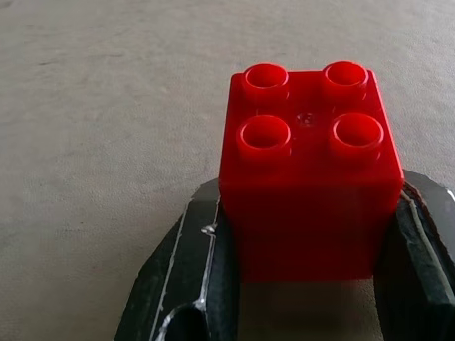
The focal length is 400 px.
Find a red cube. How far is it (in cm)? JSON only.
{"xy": [312, 176], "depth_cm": 6.7}
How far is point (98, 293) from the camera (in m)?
0.091
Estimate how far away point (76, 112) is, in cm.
13.3
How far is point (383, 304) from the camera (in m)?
0.075
